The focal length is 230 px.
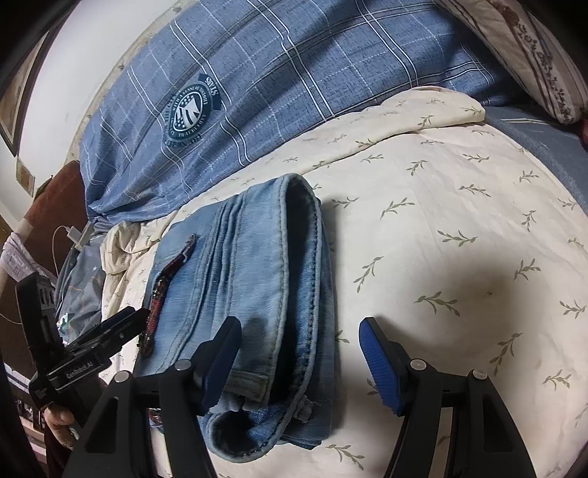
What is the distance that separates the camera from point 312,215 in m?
0.16

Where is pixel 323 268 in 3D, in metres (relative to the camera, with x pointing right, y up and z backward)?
(0.017, -0.007, -0.150)

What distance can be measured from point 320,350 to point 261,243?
0.07 meters

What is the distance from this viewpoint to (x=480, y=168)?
0.438ft

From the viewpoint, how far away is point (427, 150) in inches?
6.55

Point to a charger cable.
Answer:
[70, 234]

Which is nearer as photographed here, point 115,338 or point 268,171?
point 115,338

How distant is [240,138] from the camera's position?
1.131 ft

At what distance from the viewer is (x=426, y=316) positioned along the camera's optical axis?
0.349 feet

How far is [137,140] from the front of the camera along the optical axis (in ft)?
1.27

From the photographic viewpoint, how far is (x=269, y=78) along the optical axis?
0.26m

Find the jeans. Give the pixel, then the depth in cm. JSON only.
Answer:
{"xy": [253, 273], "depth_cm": 13.9}

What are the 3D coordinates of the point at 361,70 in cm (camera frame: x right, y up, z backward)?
(9.6, 28.4, -24.1)

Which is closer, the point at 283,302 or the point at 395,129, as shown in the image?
the point at 283,302

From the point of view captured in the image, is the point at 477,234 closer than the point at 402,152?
Yes

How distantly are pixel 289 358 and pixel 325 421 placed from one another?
0.04 metres

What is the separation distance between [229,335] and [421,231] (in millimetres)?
129

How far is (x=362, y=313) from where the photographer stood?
13.2 centimetres

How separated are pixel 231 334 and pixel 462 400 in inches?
4.15
